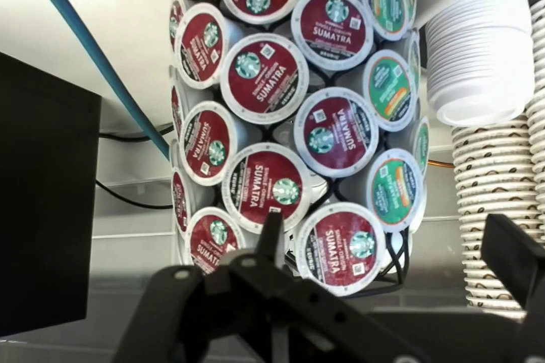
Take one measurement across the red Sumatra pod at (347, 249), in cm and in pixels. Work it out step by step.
True size ≈ 4.9 cm
Edge pixels: (302, 225), (380, 267)
Size in the image = √((380 − 302)² + (267 − 225)²) = 89 px
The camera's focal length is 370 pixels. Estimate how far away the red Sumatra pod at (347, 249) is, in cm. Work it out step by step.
Distance = focal length × true size / size in the image = 370 × 4.9 / 89 = 20.4 cm
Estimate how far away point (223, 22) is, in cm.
21.6
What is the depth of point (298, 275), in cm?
20.6
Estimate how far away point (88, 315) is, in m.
0.718
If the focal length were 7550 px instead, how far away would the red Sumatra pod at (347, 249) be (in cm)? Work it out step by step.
Distance = focal length × true size / size in the image = 7550 × 4.9 / 89 = 415.7 cm
